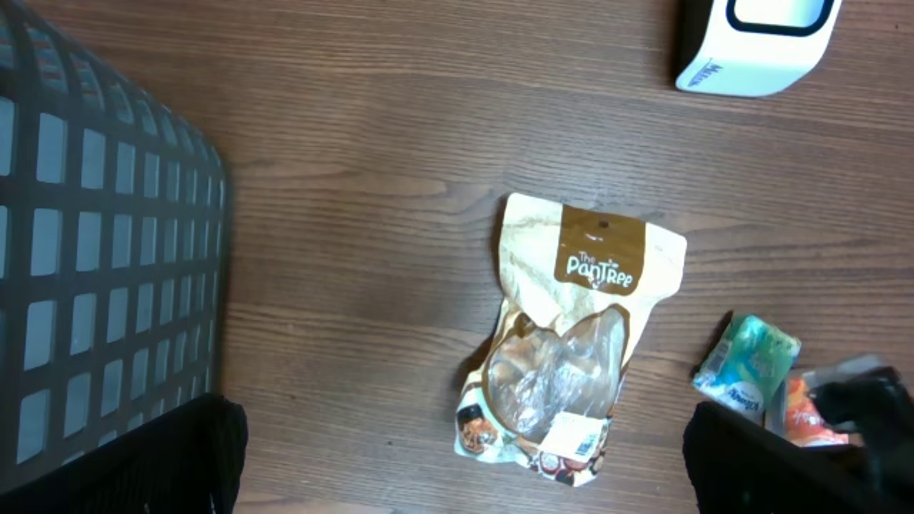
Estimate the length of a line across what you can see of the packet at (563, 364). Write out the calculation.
Real size ≈ 21.2 cm
Endpoints: (538, 472), (600, 214)
Apparent size = √((600 - 538)² + (472 - 214)²) = 265 px
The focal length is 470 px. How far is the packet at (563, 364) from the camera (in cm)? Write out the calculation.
Depth = focal length · real size / apparent size = 470 · 21.2 / 265 = 37.6 cm
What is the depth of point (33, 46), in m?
0.175
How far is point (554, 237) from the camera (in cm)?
35.8
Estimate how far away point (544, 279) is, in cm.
35.7
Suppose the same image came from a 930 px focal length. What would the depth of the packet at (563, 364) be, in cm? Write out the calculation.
Depth = focal length · real size / apparent size = 930 · 21.2 / 265 = 74.4 cm
